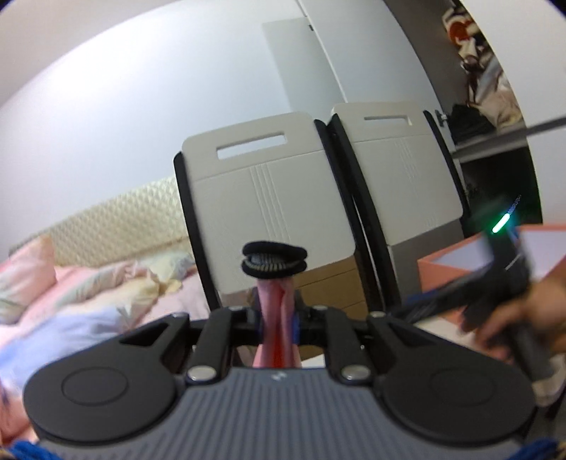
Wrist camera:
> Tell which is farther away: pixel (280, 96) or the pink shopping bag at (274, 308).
The more distant is pixel (280, 96).
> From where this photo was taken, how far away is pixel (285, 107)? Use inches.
Looks like 53.6 in.
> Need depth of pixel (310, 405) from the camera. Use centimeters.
Maybe 4.7 cm.
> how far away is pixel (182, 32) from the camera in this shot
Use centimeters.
About 133.4 cm.
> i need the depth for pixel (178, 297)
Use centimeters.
Its depth is about 57.9 cm.
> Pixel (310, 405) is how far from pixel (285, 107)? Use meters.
I get 1.523 m.
